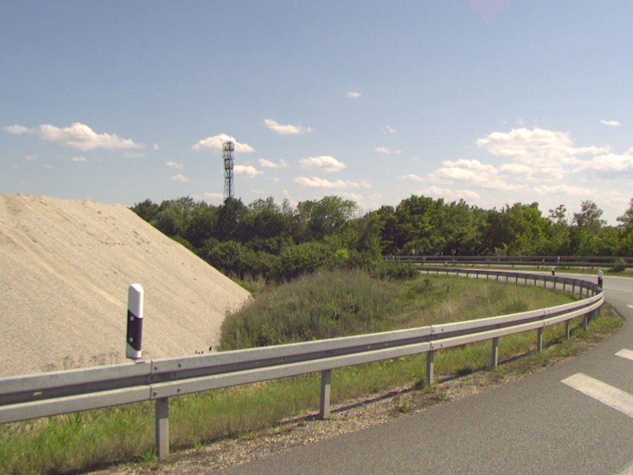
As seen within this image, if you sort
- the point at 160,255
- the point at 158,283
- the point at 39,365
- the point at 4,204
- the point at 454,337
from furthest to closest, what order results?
the point at 160,255 → the point at 158,283 → the point at 4,204 → the point at 39,365 → the point at 454,337

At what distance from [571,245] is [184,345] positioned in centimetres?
5464

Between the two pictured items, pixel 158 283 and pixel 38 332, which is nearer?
pixel 38 332

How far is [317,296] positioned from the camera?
130ft

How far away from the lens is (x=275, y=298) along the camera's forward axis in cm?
4186

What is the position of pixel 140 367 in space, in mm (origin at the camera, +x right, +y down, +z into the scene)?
(-8279, 5866, 28278)

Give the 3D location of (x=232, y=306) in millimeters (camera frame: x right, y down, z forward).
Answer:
(-6696, 5256, 48208)

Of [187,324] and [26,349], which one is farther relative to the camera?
[187,324]

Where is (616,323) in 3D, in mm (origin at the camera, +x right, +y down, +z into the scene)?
(7545, 2108, 15614)

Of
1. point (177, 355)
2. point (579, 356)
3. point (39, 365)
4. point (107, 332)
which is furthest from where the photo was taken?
point (177, 355)

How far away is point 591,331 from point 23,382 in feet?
65.7

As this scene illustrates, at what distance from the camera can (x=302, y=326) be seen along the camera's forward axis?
36.7 metres

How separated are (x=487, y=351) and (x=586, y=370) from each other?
2.02 meters

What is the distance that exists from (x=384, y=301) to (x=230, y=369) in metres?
12.7

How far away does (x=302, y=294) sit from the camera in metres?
40.4

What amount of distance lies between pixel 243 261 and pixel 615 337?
66.4 m

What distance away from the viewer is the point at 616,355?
32.4ft

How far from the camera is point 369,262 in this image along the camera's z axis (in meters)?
57.6

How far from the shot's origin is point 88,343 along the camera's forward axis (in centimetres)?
2743

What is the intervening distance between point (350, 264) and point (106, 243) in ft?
79.4

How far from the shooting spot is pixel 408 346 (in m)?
7.24

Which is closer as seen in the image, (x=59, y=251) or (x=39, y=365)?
(x=39, y=365)

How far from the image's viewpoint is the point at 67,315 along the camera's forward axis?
1118 inches
